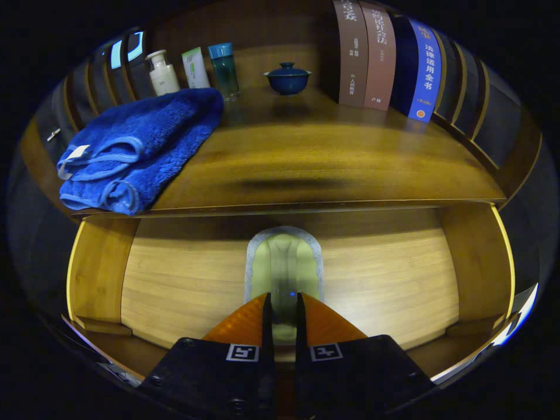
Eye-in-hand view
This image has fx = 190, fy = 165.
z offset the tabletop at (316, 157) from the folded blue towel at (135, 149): 43 mm
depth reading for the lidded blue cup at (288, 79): 217 mm
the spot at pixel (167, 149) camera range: 131 mm
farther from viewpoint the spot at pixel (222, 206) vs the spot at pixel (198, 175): the spot at pixel (198, 175)
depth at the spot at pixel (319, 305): 108 mm
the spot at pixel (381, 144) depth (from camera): 155 mm
